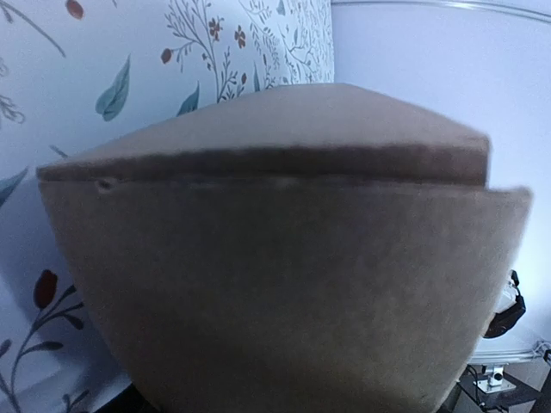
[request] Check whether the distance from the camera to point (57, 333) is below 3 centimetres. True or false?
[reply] false
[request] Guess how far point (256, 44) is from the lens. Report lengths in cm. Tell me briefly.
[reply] The estimated depth of point (256, 44) from the camera is 20.2 centimetres.
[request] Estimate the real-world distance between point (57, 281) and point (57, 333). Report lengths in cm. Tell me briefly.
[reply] The actual distance between point (57, 281) and point (57, 333) is close to 1.6 centimetres.
